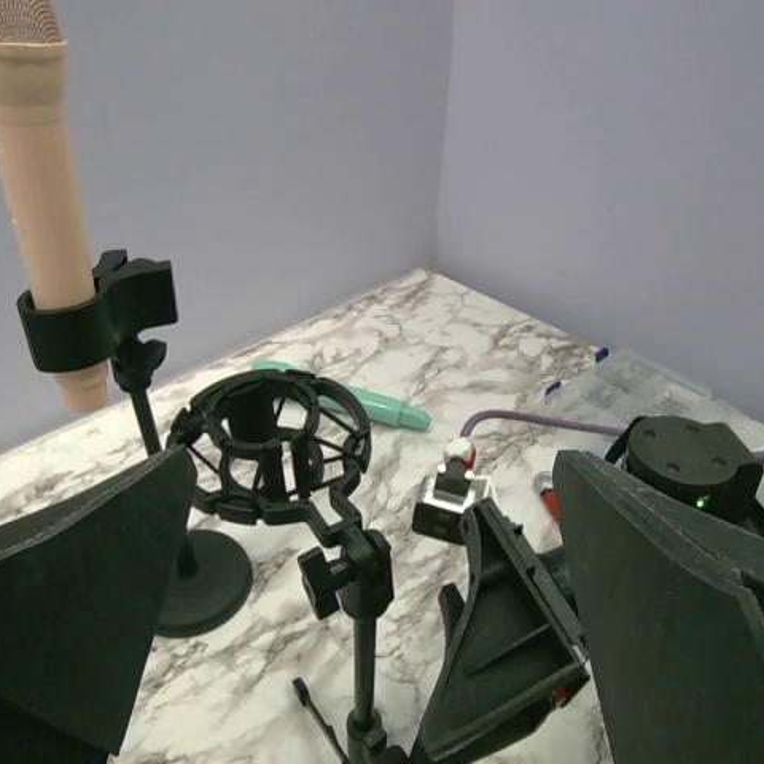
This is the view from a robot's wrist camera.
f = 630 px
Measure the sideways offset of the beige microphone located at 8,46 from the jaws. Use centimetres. left: 16.9
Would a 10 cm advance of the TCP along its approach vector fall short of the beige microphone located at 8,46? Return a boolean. true
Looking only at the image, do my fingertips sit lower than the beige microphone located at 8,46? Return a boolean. true
